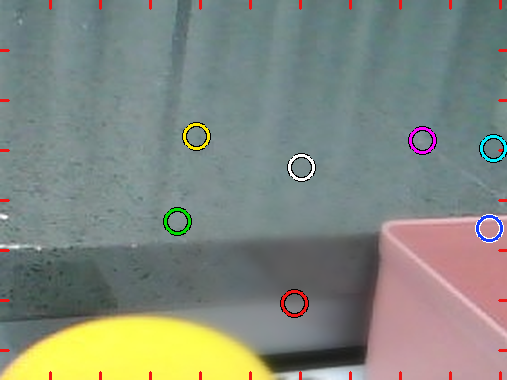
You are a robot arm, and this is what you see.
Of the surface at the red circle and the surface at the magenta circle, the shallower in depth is the surface at the red circle.
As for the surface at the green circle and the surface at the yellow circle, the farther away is the surface at the yellow circle.
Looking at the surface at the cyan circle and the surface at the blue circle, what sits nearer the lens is the surface at the blue circle.
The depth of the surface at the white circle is 0.565 m.
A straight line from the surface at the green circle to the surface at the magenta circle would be 0.253 m long.
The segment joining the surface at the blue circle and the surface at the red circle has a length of 0.114 m.
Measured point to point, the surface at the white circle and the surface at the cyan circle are 0.167 m apart.
